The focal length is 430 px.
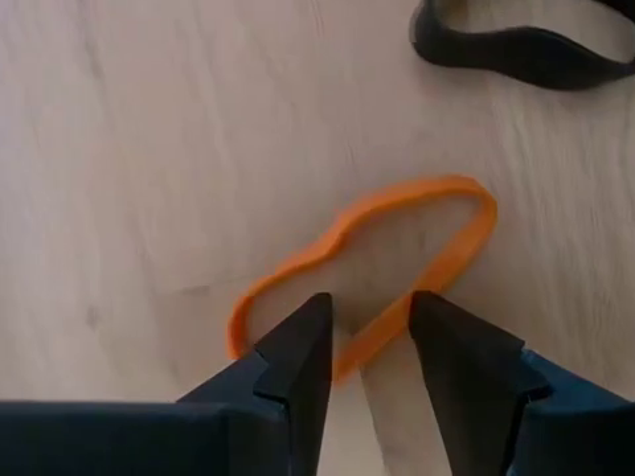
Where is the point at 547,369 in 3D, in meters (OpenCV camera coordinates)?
(0.035, 0.020, 0.064)

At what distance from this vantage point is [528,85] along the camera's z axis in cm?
9.2

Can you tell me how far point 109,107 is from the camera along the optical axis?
106 millimetres

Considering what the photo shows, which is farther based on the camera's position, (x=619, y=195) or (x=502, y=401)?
(x=619, y=195)

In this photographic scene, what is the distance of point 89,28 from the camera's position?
0.105 meters

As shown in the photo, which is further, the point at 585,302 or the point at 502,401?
the point at 585,302

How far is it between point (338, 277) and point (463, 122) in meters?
0.045

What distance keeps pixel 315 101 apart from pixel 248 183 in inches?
0.97

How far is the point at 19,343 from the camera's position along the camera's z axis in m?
0.112

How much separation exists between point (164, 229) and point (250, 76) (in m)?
0.042

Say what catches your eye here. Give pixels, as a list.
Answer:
- orange rubber band [412, 189]

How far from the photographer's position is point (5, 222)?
0.111 m

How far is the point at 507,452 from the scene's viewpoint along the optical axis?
6.4 cm

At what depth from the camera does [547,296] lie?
3.71 inches

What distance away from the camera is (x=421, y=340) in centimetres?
9.7

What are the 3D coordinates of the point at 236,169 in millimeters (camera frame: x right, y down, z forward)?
(-19, -16, 102)

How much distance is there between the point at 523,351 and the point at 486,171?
0.042 meters
